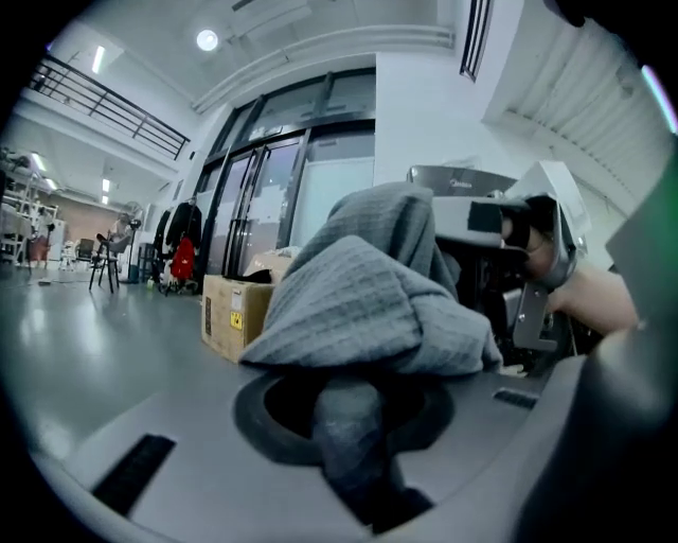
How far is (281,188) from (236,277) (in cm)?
132.5

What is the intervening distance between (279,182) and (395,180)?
1485mm

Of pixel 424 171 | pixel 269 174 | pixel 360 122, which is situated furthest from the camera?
pixel 269 174

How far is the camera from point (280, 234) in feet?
5.73

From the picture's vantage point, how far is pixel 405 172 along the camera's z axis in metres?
1.15

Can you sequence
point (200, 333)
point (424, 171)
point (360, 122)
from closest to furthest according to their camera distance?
point (424, 171) < point (200, 333) < point (360, 122)

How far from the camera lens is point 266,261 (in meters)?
1.24

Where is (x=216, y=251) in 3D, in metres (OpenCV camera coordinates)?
(-1.879, -0.256, 2.069)

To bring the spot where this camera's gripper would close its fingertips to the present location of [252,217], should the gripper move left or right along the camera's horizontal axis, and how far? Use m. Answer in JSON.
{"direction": "left", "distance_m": 1.178}

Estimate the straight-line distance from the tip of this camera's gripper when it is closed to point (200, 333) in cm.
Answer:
147.5

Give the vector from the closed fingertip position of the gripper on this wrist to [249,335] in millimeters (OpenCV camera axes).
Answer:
(-495, 307, 643)

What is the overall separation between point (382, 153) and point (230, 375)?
76.33 inches

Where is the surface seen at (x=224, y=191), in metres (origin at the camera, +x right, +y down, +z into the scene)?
(-1.968, -1.313, 2.199)

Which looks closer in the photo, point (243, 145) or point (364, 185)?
point (364, 185)

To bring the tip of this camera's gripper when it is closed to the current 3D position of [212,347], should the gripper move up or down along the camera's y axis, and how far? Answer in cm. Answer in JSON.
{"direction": "down", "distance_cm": 46.1}

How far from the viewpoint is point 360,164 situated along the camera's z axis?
5.328ft

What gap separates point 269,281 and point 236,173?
230.8 centimetres

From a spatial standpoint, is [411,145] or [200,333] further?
[411,145]

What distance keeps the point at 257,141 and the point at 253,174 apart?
2.137 ft

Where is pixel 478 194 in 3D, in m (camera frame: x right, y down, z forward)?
(0.279, -0.150, 0.245)

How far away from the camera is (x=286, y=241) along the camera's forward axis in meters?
1.72

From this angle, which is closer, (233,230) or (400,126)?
(400,126)

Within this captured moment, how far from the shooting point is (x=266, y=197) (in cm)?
189.5

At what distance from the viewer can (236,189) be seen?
6.820ft

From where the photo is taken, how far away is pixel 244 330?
72.9 cm

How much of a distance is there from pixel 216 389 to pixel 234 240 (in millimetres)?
1928

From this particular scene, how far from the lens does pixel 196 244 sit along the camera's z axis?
200.7 cm
